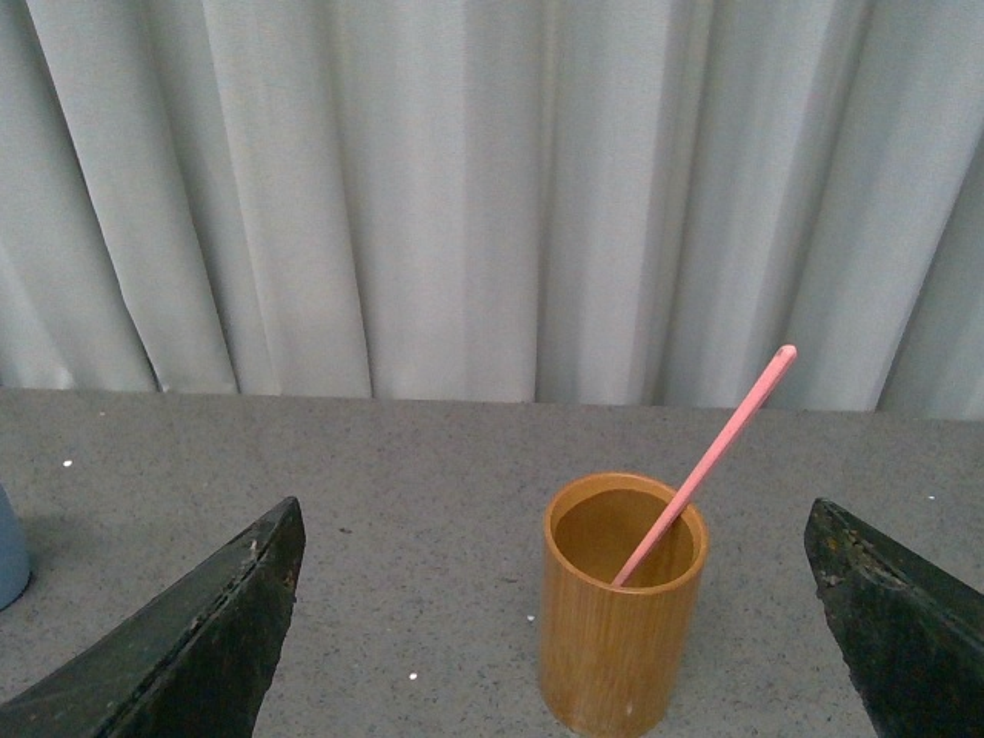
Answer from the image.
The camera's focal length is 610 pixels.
Compute the left/right, up/down and forward/back components of the move to the tan-orange holder seen at (x=623, y=605), in the hand frame. Answer: 5.2 centimeters right, 16.3 centimeters down, 11.6 centimeters forward
